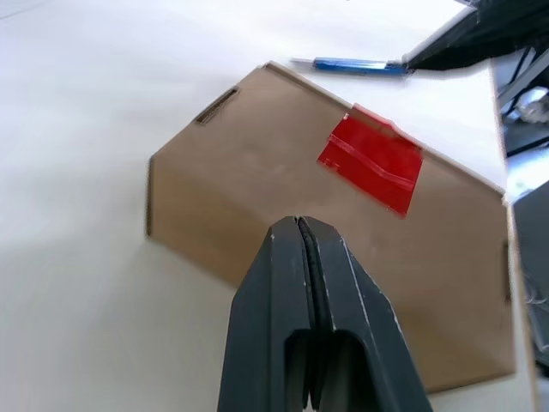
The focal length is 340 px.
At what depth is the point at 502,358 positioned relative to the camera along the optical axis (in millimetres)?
110

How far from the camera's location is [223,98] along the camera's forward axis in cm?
15.0

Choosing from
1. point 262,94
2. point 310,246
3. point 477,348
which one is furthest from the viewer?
point 262,94

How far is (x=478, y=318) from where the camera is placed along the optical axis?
0.11 metres

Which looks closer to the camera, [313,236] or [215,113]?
[313,236]

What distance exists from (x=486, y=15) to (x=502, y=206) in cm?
8.5

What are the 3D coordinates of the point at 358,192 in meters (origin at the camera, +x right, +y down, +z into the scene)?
(0.033, -0.006, 0.134)

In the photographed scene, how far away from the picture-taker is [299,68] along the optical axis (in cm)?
28.1

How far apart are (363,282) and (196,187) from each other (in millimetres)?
73

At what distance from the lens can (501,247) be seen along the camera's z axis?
13.6cm

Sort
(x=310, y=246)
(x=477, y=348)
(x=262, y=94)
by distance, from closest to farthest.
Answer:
1. (x=310, y=246)
2. (x=477, y=348)
3. (x=262, y=94)

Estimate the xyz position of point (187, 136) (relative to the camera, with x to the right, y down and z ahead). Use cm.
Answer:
(-3.2, -2.6, 12.6)

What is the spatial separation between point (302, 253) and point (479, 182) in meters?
0.13

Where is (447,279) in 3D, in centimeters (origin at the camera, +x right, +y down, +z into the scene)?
(6.0, 2.5, 11.7)

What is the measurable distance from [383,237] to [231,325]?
0.08 metres

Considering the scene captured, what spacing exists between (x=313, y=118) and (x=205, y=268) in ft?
0.27

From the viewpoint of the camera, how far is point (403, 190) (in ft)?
0.46

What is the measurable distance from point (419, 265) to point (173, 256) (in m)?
0.10

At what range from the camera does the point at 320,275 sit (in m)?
0.07

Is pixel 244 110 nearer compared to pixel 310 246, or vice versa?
pixel 310 246

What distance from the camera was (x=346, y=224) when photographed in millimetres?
123

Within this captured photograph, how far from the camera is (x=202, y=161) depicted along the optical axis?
0.396 feet

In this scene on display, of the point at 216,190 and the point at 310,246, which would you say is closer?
the point at 310,246
